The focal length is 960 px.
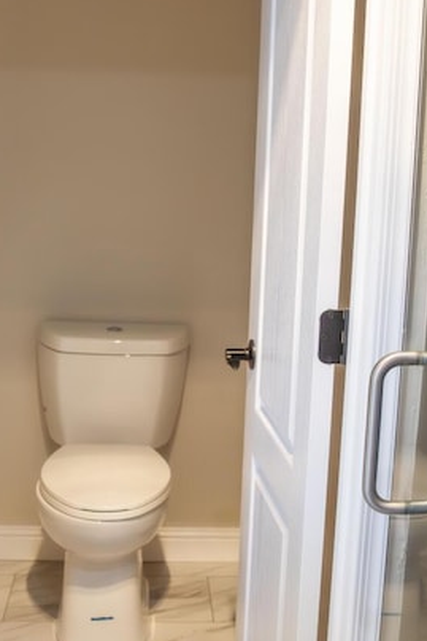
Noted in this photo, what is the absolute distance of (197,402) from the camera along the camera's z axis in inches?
118

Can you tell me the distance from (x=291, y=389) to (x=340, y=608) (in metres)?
0.38

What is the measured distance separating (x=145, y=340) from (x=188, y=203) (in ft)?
1.45

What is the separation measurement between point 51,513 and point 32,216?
35.9 inches

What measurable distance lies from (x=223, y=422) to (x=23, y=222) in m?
0.87

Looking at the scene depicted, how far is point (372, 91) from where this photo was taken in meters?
1.43

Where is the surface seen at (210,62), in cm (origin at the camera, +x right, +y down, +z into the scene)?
(-1, -75, 279)

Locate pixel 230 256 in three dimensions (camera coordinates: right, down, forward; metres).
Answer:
(0.05, -0.19, 2.90)

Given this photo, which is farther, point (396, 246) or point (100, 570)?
point (100, 570)

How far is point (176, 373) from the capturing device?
9.21ft

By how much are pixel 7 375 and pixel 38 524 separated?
498mm

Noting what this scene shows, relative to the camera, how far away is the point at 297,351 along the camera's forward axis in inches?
65.7

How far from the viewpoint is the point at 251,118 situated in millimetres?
2826

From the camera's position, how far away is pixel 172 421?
2.86 meters

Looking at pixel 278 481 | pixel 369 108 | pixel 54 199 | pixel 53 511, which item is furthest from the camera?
pixel 54 199

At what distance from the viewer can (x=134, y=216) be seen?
286 centimetres

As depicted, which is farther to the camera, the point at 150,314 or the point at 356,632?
the point at 150,314

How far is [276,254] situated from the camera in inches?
72.8

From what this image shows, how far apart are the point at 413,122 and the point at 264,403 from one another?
2.33ft

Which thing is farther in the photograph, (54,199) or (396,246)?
(54,199)

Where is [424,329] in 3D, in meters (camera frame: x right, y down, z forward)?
(0.31, 0.01, 1.43)

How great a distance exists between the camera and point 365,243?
1.45m

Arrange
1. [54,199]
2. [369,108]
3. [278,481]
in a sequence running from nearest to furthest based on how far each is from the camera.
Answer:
[369,108]
[278,481]
[54,199]
